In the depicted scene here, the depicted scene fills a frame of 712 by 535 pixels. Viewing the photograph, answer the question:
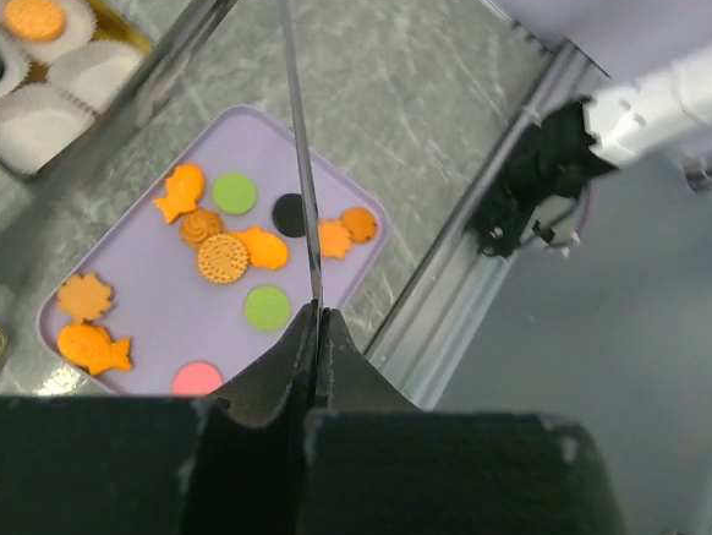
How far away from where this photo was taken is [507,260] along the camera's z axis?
59.2 centimetres

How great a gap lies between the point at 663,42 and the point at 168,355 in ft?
2.474

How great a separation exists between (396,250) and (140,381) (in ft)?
0.958

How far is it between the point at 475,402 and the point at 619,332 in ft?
0.806

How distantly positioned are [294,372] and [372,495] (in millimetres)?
63

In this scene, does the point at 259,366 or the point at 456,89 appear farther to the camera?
the point at 456,89

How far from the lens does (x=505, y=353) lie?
561 mm

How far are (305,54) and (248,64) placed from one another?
0.071m

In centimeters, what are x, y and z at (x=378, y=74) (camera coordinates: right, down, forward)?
(2.8, -23.9, 58.8)

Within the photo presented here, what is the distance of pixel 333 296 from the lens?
0.496 m

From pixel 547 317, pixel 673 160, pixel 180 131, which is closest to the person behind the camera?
pixel 180 131

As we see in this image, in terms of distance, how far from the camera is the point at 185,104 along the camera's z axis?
0.488 metres

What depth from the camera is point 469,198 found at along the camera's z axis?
23.34 inches

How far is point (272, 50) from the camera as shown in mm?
541

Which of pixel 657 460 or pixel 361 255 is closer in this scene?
pixel 361 255

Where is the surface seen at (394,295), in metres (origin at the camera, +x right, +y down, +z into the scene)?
(0.042, 0.031, 0.527)

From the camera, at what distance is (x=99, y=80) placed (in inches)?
17.77

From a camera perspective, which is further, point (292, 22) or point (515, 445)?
point (292, 22)

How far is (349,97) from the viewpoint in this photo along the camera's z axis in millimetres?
565

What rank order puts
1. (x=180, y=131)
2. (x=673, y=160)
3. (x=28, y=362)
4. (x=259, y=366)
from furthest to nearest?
(x=673, y=160), (x=180, y=131), (x=28, y=362), (x=259, y=366)

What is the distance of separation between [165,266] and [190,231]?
0.039 meters

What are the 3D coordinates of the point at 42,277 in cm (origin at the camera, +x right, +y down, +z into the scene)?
(-27.2, 0.8, 40.5)

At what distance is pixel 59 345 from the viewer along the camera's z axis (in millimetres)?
380
